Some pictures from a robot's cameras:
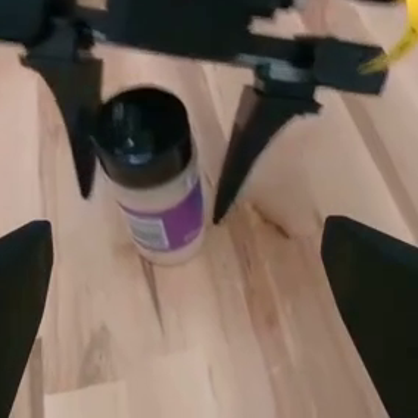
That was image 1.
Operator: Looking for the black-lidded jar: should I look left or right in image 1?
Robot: left
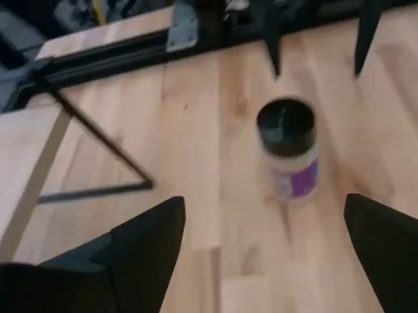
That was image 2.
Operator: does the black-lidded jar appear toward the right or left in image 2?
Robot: right
